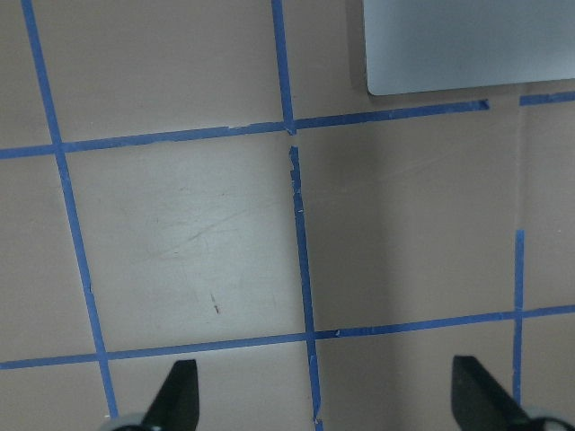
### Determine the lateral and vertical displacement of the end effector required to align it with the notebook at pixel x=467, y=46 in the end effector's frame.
Shift 16.4 centimeters right and 20.0 centimeters up.

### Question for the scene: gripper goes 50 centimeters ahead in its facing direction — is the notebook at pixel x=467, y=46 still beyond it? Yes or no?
no

